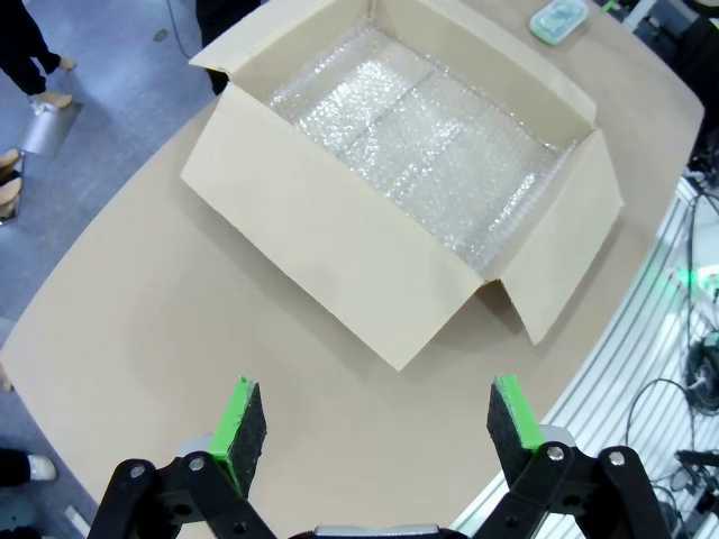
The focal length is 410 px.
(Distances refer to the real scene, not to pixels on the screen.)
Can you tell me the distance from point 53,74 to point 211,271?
206.7 cm

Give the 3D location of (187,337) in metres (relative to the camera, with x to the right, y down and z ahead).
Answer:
(-0.200, 0.072, 0.443)

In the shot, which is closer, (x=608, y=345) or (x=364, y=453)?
(x=364, y=453)

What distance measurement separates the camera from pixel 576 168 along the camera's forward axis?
1.290ft

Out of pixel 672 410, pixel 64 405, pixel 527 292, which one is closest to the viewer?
pixel 527 292

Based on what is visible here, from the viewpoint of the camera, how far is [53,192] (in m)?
1.386

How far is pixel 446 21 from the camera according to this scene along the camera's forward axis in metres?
0.445

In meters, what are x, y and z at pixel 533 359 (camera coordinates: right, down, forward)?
(0.210, 0.102, 0.456)

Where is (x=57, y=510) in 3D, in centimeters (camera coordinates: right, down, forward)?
(-124.7, 97.1, 114.0)

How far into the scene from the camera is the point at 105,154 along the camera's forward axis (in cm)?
142.9

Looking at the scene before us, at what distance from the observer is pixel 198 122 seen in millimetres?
500

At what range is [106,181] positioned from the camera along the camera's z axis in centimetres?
140.5

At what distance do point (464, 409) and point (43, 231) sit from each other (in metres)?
1.752

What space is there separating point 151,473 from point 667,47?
2957 millimetres

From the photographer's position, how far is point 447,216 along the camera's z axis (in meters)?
0.472

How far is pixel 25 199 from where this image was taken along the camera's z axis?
1373mm

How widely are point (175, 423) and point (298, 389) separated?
0.155 metres

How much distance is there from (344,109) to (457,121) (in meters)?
0.150

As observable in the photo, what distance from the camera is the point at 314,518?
16.14 inches

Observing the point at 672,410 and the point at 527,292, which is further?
the point at 672,410

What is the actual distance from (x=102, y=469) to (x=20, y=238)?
154.5 centimetres

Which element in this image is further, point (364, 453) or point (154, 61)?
point (154, 61)

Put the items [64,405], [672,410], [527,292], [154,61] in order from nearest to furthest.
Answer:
[527,292], [64,405], [672,410], [154,61]
